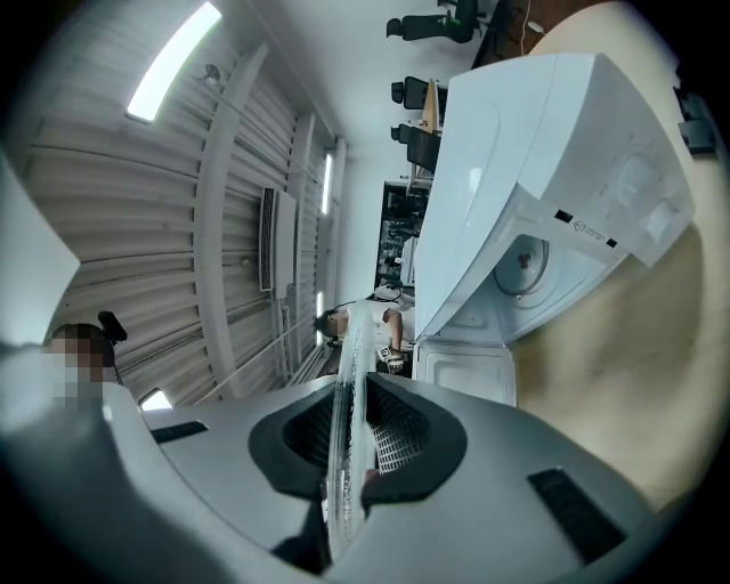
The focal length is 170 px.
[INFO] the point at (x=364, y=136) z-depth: 10.1 ft.
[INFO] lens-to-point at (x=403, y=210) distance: 12.7 ft.
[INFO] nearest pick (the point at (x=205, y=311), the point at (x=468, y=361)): The point at (x=468, y=361).
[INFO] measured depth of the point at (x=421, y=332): 1.1 ft.
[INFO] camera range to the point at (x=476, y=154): 0.4 ft.
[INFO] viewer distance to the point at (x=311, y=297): 13.5 ft.
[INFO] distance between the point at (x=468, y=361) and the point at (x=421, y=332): 0.4 ft.
